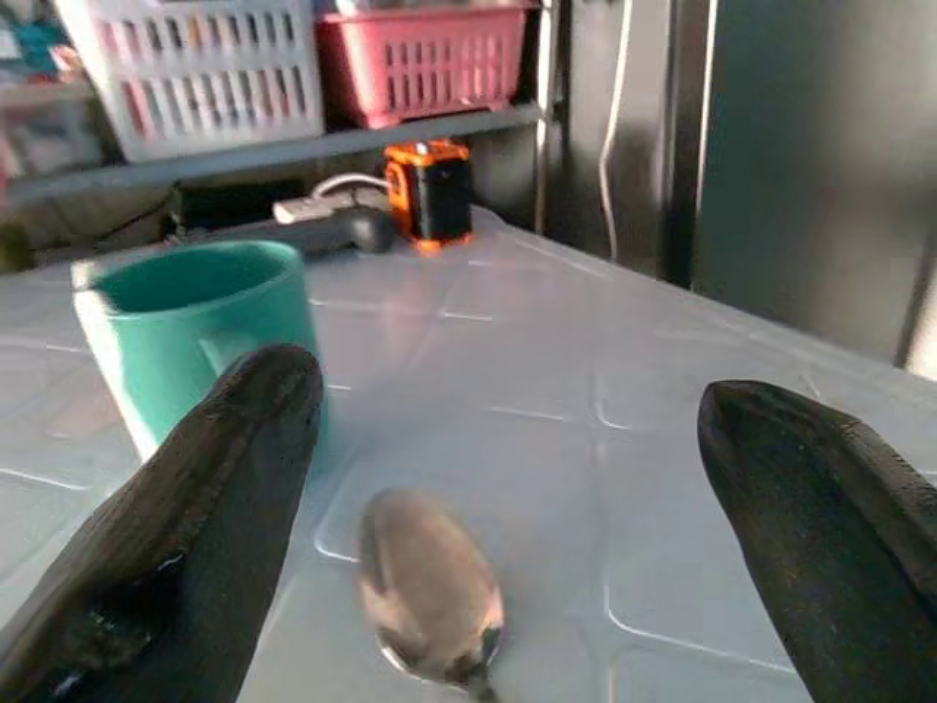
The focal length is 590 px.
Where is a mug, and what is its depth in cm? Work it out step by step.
Pixel: (189, 324)
Opposite edges: (99, 369), (304, 275)
Apparent size = sqrt((304 - 99)^2 + (369 - 275)^2) = 226 px
Real size ≈ 8.0 cm
Depth = focal length * real size / apparent size = 590 * 8.0 / 226 = 20.9 cm
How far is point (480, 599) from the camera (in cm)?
18.6
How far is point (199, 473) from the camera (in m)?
0.063
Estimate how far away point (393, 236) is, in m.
0.548
